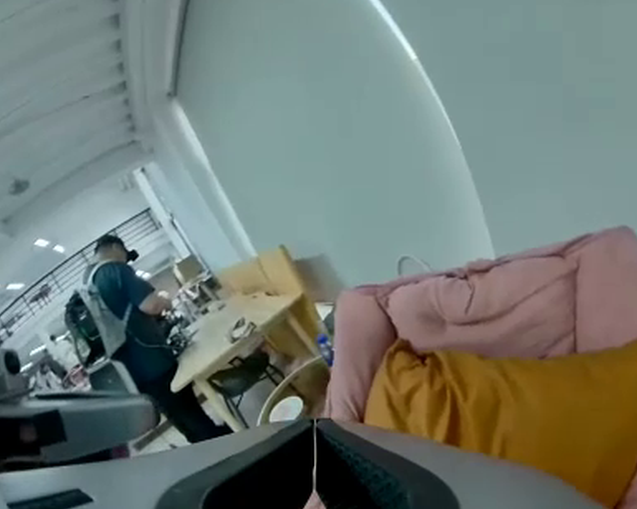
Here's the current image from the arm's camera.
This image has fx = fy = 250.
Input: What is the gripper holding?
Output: Nothing
Input: Under 1.7 cm from the camera, the spot at pixel 450,496? Reply YES or NO.
Output: NO
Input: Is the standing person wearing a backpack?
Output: Yes, the person has a backpack on.
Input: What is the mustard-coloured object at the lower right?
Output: Pillow
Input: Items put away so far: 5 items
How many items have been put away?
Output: 5 items have been put away.
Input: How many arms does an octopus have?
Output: An octopus has eight arms.
Input: Does the spot at pixel 234,417 or the spot at pixel 209,197 sit farther from the camera?
Output: The spot at pixel 209,197
